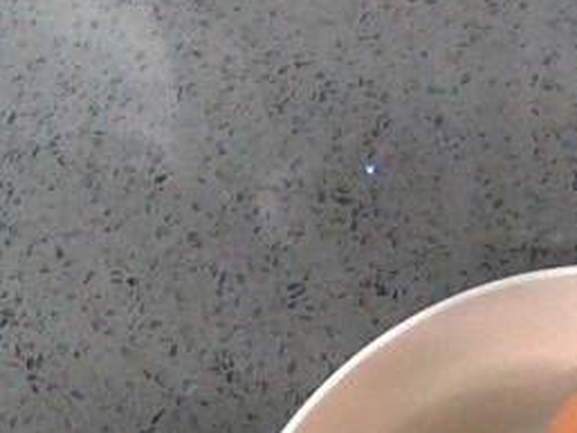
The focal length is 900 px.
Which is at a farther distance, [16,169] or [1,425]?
[16,169]

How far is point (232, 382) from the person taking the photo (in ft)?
0.607

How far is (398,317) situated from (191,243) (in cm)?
5.1

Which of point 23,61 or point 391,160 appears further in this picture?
point 23,61

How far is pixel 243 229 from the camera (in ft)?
0.671

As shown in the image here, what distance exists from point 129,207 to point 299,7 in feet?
0.225

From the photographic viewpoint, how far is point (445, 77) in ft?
0.711

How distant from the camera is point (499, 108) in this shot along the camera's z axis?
20.9 centimetres

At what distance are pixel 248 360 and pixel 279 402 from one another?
12 millimetres

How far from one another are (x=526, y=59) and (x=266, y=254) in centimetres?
7.9

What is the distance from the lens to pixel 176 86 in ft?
0.760

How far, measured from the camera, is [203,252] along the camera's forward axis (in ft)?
0.669

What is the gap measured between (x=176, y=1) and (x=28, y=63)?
0.041m

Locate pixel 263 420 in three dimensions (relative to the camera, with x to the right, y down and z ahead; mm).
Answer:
(-5, 41, 179)

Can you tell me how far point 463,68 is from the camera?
0.217 metres

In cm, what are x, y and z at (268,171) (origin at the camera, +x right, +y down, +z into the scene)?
(-0.4, -1.0, 21.2)

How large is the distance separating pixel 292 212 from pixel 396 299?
0.033 meters

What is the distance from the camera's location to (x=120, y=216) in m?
0.214

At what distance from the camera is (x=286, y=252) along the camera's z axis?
7.85 inches

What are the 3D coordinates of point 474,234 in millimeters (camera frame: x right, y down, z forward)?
(40, 4, 192)
